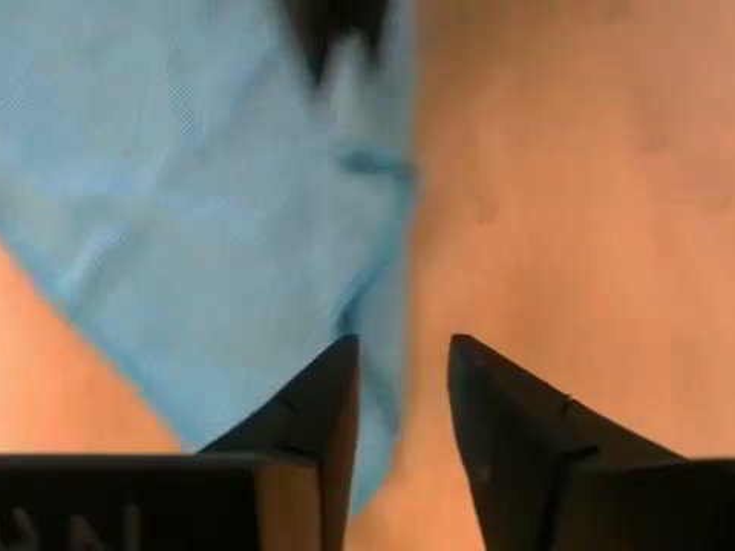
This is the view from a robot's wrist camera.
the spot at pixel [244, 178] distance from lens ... 20 cm
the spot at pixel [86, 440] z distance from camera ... 22 cm
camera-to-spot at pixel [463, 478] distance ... 18 cm
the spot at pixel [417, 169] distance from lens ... 18 cm
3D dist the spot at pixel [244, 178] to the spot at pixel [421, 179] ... 7 cm
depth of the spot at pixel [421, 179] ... 18 cm
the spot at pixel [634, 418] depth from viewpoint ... 16 cm
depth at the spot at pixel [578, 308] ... 17 cm
